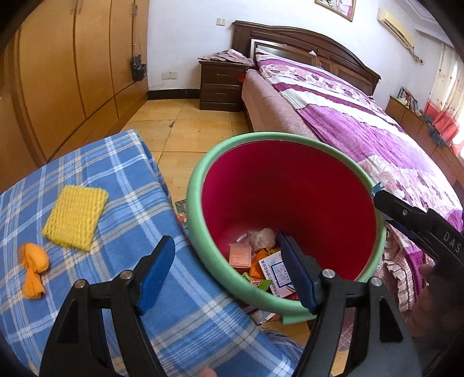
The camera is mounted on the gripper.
Q: Which one is deeper in the image, the dark nightstand at 220,84 or the blue plaid cloth at 122,180?
A: dark nightstand
Q: Work out whether the crumpled paper ball at 262,238 or the white box at 278,273 is the more distant one.
A: crumpled paper ball
Q: The pink card at 240,255 width in inches? Roughly is fine. Leave out the unit.
A: 2
